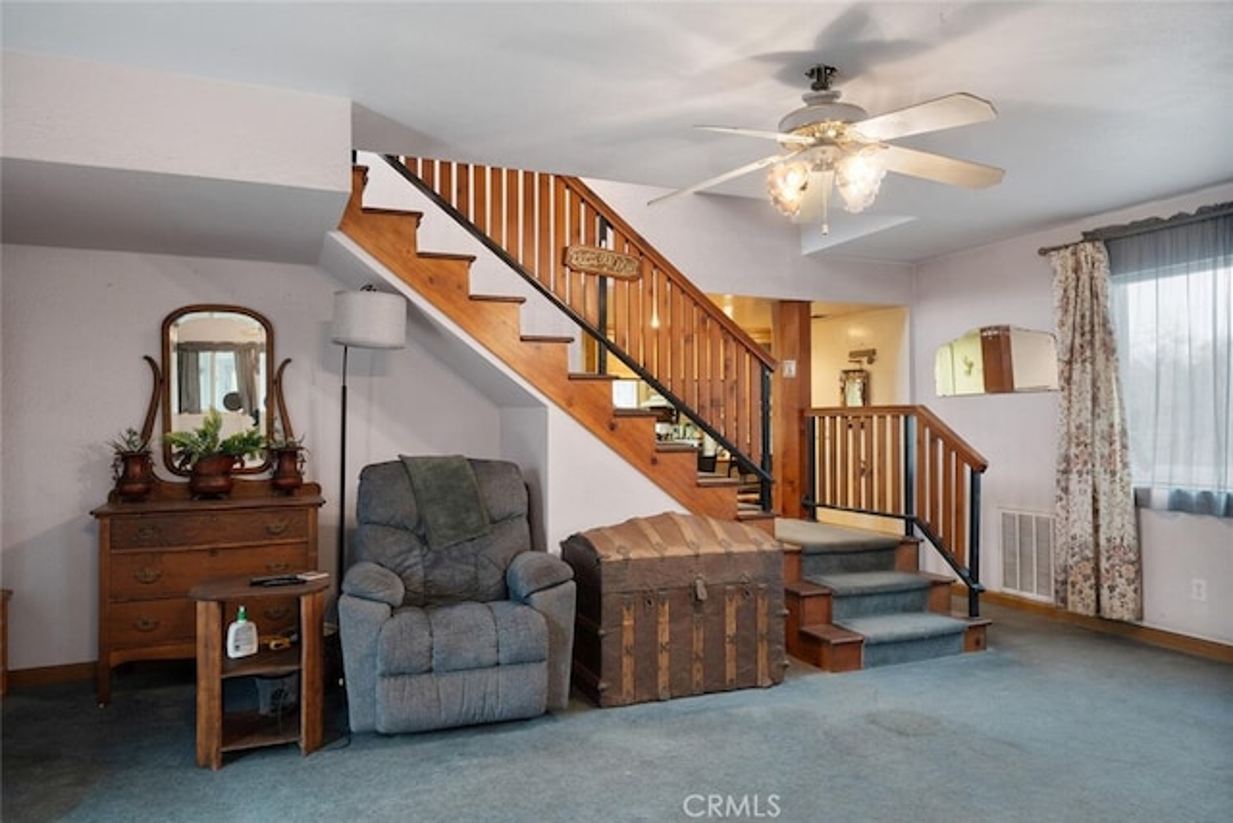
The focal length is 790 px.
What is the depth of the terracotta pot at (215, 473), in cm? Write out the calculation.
Endpoints: (189, 478), (232, 478)
Actual size ≈ 21.6 cm
Size in pixels = 232 - 189 = 43 px
Depth = focal length · actual size / size in pixels = 790 · 21.6 / 43 = 396.8 cm
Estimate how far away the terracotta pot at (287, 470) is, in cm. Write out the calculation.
Endpoints: (287, 445), (287, 495)
Actual size ≈ 26.4 cm
Size in pixels = 495 - 445 = 50 px
Depth = focal length · actual size / size in pixels = 790 · 26.4 / 50 = 417.1 cm
